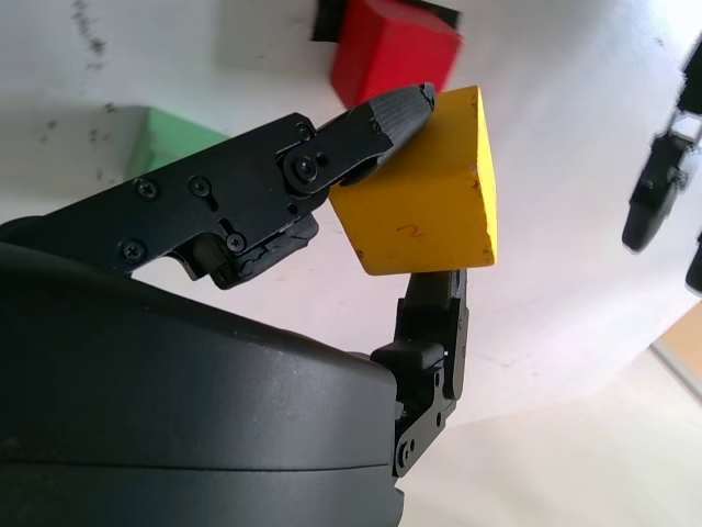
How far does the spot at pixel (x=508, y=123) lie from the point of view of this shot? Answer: I'd estimate 30.9 cm.
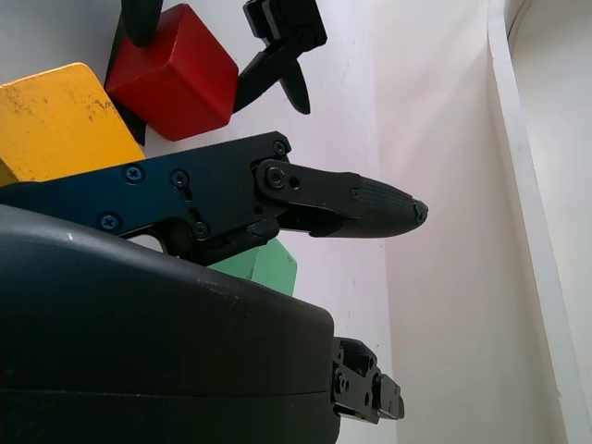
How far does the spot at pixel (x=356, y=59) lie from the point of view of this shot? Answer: I'd estimate 69.2 cm.
